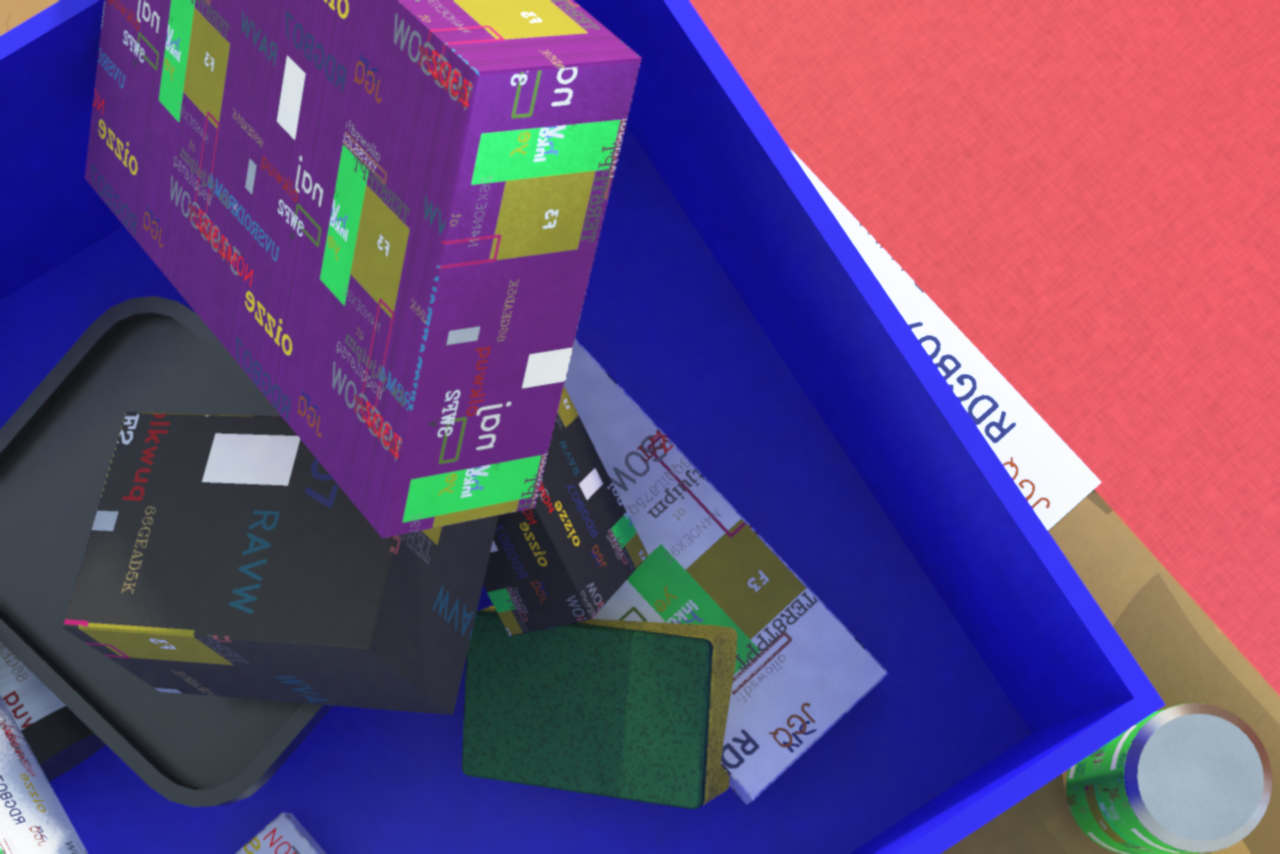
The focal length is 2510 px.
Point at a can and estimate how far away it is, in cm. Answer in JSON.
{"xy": [1173, 784], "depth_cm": 89.5}
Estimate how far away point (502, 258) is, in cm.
71.5
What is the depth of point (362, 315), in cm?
74.4
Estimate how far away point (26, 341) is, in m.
1.057
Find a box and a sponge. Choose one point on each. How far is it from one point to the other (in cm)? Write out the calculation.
Box: at (269, 574), depth ≈ 84.7 cm
Sponge: at (601, 708), depth ≈ 95.5 cm
Difference across the image ≈ 12.4 cm
Depth difference = 95.5 − 84.7 = 10.8 cm
Straight-line distance = √(difference across the image² + depth difference²) = √(12.4² + 10.8²) = 16.4 cm
